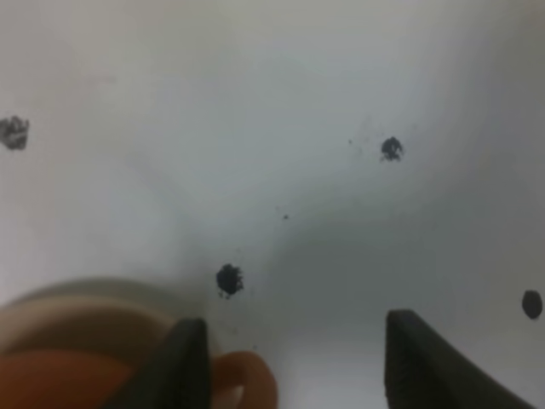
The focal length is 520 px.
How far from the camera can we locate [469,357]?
185 mm

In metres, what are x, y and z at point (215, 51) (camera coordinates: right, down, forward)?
(-0.019, -0.049, 0.168)

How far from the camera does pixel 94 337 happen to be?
156mm

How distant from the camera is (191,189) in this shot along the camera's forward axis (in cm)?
16.8

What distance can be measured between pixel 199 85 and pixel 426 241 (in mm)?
93

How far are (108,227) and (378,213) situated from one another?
8.9 cm

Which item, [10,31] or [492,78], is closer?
[10,31]

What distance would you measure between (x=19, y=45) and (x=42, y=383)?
99mm

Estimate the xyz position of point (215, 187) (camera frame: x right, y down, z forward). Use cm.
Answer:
(-1.9, -0.6, 16.9)

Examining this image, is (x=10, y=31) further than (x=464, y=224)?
No

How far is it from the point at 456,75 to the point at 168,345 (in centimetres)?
13.6

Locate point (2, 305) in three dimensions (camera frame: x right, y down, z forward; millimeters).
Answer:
(-83, 31, 161)

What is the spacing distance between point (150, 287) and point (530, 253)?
13.3 cm

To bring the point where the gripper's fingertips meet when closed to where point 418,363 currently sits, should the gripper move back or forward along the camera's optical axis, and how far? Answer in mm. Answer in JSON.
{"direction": "back", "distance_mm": 23}

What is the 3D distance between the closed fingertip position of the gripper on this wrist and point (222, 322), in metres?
0.055

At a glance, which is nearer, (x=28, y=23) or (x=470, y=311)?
(x=28, y=23)

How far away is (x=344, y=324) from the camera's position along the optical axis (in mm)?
177

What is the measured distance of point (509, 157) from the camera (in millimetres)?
184

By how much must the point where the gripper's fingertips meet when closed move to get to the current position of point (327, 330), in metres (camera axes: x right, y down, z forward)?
(0.016, 0.013, 0.056)

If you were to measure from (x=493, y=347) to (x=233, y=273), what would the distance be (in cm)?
9.6

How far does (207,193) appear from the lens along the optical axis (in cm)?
16.9

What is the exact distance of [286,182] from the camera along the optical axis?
6.79 inches

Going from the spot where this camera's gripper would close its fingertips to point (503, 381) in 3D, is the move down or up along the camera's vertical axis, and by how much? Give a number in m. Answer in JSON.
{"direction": "down", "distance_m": 0.033}

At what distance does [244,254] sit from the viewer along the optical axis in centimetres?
17.1

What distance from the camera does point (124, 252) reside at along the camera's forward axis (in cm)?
16.6
